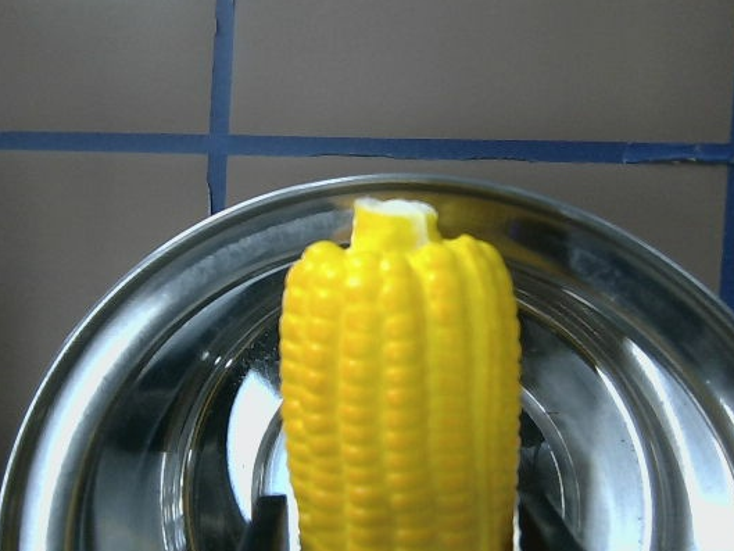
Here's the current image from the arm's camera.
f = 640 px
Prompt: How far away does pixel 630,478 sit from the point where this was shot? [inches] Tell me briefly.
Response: Pixel 630,478 appears at a camera distance of 8.9 inches.

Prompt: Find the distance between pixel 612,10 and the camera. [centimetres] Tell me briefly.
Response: From the lens, pixel 612,10 is about 29.8 centimetres away.

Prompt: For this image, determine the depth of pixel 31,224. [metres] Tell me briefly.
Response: From the viewpoint of this photo, pixel 31,224 is 0.329 metres away.

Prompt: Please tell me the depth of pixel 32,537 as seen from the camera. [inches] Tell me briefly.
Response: The range from the camera to pixel 32,537 is 7.2 inches.

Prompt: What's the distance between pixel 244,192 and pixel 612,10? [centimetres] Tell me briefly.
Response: The actual distance between pixel 244,192 and pixel 612,10 is close to 18.9 centimetres.

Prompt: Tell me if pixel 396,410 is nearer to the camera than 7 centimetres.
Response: no

